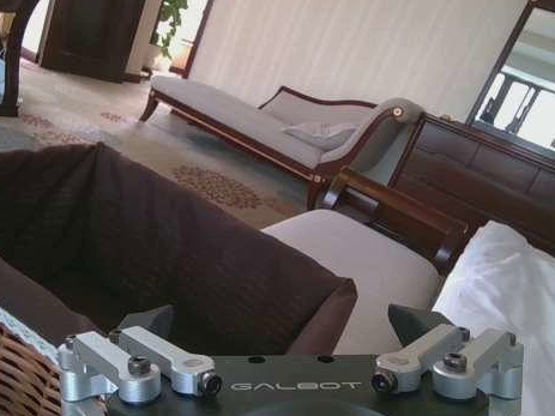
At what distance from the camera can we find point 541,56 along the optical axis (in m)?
3.100

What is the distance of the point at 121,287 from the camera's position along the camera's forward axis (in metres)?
0.684

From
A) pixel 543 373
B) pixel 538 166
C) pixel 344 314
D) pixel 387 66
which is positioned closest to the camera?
pixel 344 314

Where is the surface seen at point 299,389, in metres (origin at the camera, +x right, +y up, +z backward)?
(0.006, -0.049, -0.128)

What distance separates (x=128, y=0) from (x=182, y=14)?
1076 mm

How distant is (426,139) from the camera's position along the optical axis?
119.62 inches

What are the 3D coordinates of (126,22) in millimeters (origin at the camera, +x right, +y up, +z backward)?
(-1415, 1738, -4337)

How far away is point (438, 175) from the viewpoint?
3.032 metres

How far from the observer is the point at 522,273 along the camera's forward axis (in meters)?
1.094

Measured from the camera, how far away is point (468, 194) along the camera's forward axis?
9.737 feet

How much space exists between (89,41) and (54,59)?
1.232ft

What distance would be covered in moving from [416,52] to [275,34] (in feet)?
3.744

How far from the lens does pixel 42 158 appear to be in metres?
0.578

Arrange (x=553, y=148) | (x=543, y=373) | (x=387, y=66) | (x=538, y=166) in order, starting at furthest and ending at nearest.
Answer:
1. (x=387, y=66)
2. (x=553, y=148)
3. (x=538, y=166)
4. (x=543, y=373)

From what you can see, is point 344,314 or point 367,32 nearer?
point 344,314

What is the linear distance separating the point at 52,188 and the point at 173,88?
10.034 feet

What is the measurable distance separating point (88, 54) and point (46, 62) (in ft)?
1.377

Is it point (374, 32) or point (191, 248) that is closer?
point (191, 248)

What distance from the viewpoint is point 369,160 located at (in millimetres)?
3304

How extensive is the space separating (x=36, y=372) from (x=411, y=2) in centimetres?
363.4

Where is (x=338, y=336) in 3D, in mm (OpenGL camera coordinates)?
(60, -127, -472)

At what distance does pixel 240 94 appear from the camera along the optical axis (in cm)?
404.6

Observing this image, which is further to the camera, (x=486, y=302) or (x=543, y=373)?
(x=486, y=302)
